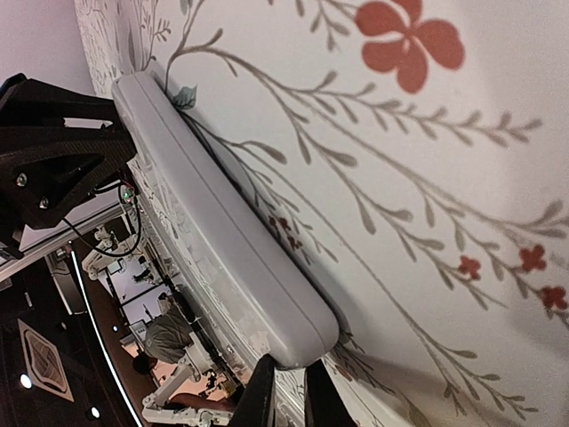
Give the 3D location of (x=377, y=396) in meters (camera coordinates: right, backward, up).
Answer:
(0.029, -0.081, -0.058)

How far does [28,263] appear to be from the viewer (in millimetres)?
638

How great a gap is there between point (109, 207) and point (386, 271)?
0.872 metres

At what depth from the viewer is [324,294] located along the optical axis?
0.078 m

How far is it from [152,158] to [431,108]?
0.284 feet

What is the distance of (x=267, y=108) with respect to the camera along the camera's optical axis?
0.060 m

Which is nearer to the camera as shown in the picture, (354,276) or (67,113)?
(354,276)

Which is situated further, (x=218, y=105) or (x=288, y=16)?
(x=218, y=105)

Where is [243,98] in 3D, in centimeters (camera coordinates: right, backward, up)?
(-1.0, -6.6, 2.6)

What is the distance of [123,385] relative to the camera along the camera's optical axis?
3.633 meters

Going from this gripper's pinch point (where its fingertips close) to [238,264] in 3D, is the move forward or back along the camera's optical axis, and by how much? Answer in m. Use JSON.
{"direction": "back", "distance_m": 0.019}

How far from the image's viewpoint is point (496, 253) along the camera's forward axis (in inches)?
1.29

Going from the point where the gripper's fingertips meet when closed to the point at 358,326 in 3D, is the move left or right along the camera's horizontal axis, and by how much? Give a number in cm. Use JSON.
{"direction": "right", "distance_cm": 1.7}

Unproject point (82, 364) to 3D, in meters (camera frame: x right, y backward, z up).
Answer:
(-3.358, -3.781, -2.503)

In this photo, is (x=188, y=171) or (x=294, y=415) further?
(x=294, y=415)

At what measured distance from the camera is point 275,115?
0.194ft

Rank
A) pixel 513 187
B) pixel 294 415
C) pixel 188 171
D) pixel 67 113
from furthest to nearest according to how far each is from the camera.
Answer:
1. pixel 294 415
2. pixel 67 113
3. pixel 188 171
4. pixel 513 187

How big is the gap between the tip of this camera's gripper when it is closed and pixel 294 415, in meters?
0.191

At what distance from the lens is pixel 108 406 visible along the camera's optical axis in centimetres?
351.7

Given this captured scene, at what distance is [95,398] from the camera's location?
3.462 m

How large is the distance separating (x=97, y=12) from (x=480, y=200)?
11.80 inches

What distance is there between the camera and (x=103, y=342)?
387.9 cm

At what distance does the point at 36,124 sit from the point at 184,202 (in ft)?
0.418

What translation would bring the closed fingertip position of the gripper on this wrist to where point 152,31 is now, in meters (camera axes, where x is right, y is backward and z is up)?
(-0.053, -0.003, 0.123)

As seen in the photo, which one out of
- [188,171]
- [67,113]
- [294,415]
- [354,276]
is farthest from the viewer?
[294,415]

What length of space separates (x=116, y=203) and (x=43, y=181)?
2.415 feet

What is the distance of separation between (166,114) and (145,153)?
1.9 cm
